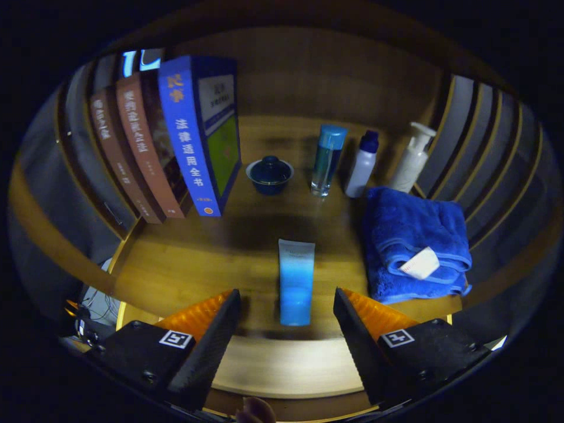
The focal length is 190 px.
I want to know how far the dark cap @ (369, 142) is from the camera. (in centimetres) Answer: 25.2 cm
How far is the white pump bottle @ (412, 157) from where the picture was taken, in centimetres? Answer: 24.9 cm
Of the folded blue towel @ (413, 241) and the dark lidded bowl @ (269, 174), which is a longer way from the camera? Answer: The dark lidded bowl
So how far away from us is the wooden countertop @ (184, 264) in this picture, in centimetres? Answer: 22.2 cm
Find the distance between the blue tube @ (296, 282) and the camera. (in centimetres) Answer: 19.1 cm
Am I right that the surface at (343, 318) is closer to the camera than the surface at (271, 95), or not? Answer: Yep
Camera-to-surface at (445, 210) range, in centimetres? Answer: 21.5 cm
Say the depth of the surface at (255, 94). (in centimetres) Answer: 26.3 cm
